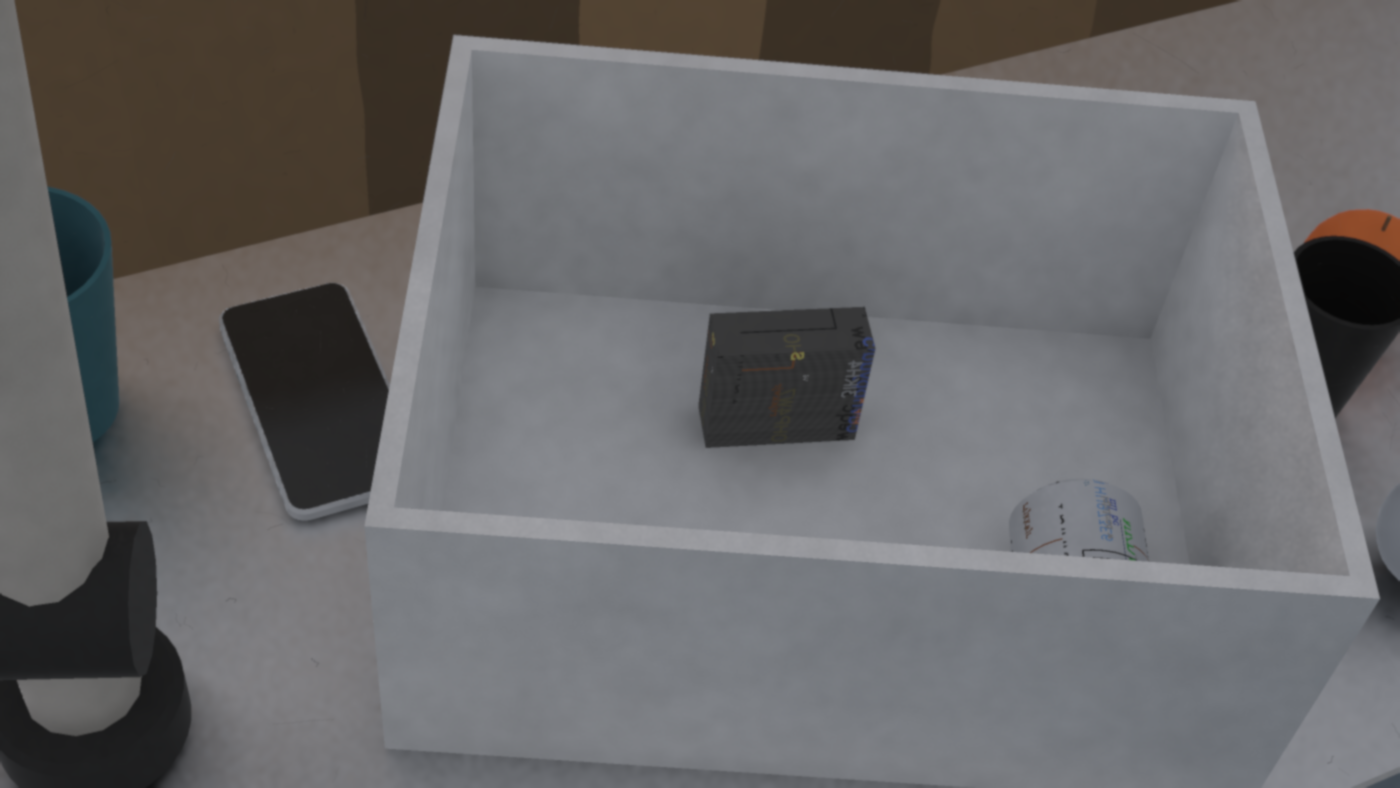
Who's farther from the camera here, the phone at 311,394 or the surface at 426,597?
The phone at 311,394 is the farther one.
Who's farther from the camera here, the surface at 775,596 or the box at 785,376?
The box at 785,376 is the farther one.
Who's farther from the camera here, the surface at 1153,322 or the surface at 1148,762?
The surface at 1153,322 is the farther one.
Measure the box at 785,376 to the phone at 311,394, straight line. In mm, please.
That's roughly 247 millimeters.
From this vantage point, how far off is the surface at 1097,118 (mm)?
Approximately 935 millimeters.
